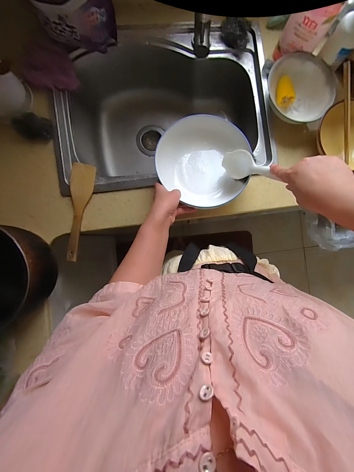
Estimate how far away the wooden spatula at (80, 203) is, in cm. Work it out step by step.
Edge pixels: (84, 164), (70, 261)
True span ~ 24.7 cm
Span in the image = sqrt((84 - 70)**2 + (261 - 164)**2) = 98 px
Focal length ~ 210 px
Distance from the camera = focal length * true span / span in the image = 210 * 24.7 / 98 = 52.9 cm
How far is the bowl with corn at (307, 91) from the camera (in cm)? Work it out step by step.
Edge pixels: (302, 52), (302, 123)
True span ~ 18.5 cm
Span in the image = 123 - 52 = 71 px
Distance from the camera = focal length * true span / span in the image = 210 * 18.5 / 71 = 54.7 cm
